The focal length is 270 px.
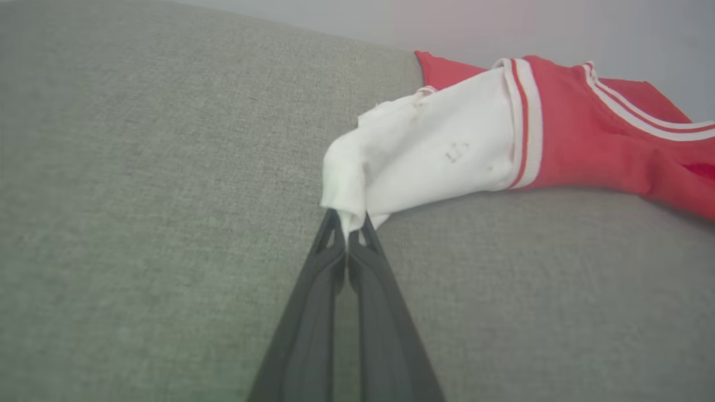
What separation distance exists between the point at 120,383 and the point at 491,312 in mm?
137

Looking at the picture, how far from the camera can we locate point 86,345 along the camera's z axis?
0.277 feet

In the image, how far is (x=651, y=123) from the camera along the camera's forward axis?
0.186 m

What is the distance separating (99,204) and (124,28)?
6.94 inches

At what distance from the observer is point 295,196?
13.2 cm

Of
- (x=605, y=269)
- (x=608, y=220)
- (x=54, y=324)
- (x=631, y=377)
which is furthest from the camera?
(x=608, y=220)

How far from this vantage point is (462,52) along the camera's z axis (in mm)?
451

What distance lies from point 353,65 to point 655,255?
244mm

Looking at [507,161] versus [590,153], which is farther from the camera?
[590,153]

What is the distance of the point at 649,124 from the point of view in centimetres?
18.5

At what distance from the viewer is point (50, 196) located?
110 mm

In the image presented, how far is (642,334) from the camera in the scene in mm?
123

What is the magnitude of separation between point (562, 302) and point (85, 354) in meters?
0.190

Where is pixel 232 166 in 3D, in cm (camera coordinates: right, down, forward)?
(-6.1, -1.3, 13.6)

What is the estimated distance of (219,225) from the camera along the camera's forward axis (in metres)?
0.117

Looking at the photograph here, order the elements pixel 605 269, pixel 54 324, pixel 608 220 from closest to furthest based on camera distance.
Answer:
pixel 54 324 → pixel 605 269 → pixel 608 220

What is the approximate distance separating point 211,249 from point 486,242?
0.127 m

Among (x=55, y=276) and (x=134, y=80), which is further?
(x=134, y=80)

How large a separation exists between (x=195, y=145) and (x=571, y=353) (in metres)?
0.201

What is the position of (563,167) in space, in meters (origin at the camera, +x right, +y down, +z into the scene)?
(0.122, -0.015, 0.157)

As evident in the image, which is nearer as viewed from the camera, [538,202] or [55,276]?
[55,276]

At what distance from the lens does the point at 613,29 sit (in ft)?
1.333

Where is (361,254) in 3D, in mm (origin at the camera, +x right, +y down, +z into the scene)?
(2, 18, 77)
